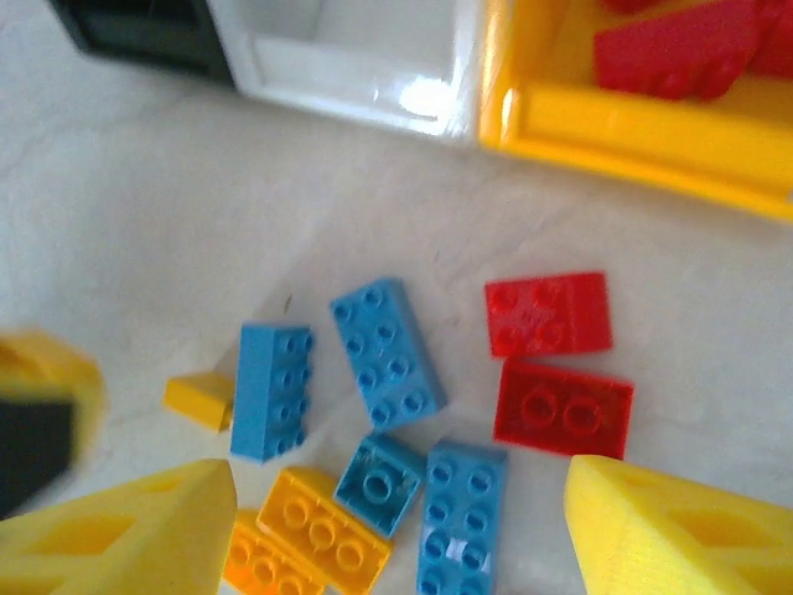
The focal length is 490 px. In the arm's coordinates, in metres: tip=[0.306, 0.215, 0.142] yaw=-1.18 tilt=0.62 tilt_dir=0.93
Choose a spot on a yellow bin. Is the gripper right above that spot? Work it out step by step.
Yellow bin: at (620, 136)
Going straight down, the gripper lands at: (490, 402)
Gap right in the picture ≈ 0.049 m
Gap up in the picture ≈ 0.092 m
Picture right, in the arm's axes = (cos(yaw), sin(yaw)) = (cos(-1.18), sin(-1.18)) = (0.381, -0.925)
Picture up, in the arm's axes = (-sin(yaw), cos(yaw)) = (0.925, 0.381)
Move = gap right * picture right + gap up * picture up = 0.049 * (0.381, -0.925) + 0.092 * (0.925, 0.381) = (0.104, -0.010) m
New position = tip + move = (0.306, 0.215) + (0.104, -0.010) = (0.410, 0.205) m
Length of the move = sqrt(0.104^2 + (-0.010)^2) = 0.104 m
Lined up (within 0.02 m)? 0.104 >= 0.02, so no
